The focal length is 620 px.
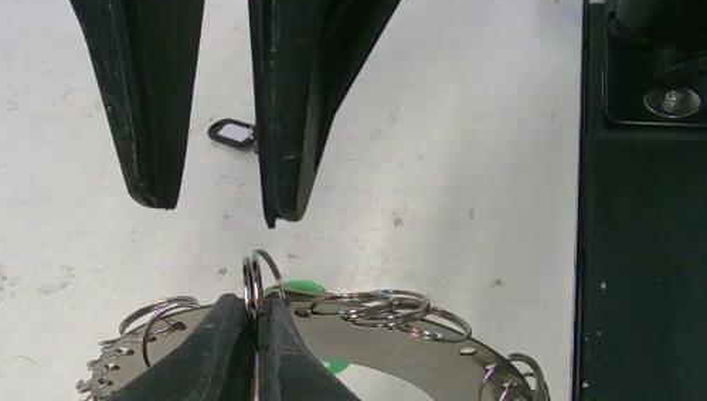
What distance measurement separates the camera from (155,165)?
130 millimetres

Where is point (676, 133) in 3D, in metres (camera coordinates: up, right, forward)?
(0.039, 0.190, 0.392)

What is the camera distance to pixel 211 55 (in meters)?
0.53

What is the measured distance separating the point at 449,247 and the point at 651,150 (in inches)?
5.30

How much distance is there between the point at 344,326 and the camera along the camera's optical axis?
0.522 feet

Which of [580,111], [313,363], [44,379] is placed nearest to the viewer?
[313,363]

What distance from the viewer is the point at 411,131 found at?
1.399 feet

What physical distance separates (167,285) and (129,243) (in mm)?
51

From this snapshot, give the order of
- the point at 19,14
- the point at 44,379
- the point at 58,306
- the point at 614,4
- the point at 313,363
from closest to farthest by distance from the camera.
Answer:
the point at 313,363 → the point at 44,379 → the point at 58,306 → the point at 614,4 → the point at 19,14

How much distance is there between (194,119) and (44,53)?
22.7 cm

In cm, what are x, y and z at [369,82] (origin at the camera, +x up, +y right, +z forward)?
(8.7, 1.0, 46.8)

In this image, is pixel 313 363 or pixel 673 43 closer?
pixel 313 363

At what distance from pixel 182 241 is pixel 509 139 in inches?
8.64

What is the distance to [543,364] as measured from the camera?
30.2 centimetres

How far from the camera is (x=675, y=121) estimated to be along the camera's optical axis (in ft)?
1.29

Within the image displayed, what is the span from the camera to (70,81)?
0.54 m

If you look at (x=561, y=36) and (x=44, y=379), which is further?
(x=561, y=36)

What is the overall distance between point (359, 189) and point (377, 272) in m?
0.07

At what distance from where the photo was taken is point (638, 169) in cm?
37.7

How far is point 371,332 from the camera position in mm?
160

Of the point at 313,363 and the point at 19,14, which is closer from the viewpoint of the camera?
the point at 313,363

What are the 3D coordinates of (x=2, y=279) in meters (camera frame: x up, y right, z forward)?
(-0.052, -0.234, 0.380)

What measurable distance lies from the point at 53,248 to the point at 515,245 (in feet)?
0.97
